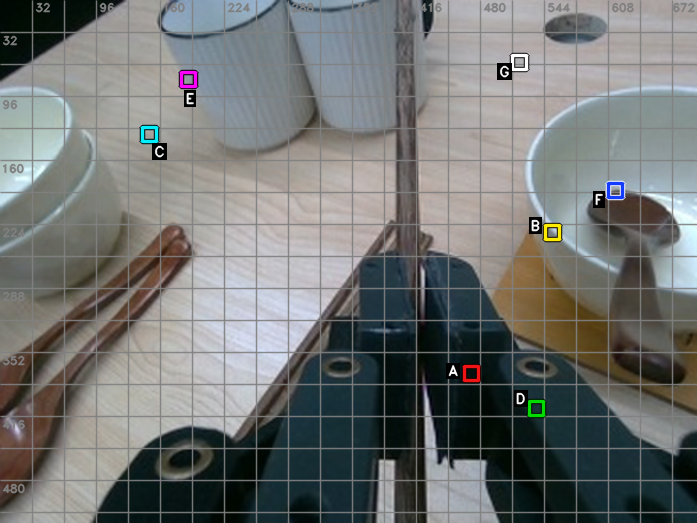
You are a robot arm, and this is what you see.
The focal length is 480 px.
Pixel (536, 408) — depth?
Approximately 2.4 in
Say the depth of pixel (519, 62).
Approximately 14.6 in
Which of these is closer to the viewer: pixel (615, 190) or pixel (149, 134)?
Pixel (615, 190)
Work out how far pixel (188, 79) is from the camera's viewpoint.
Approximately 12.8 in
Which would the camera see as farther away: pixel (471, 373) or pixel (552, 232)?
Pixel (552, 232)
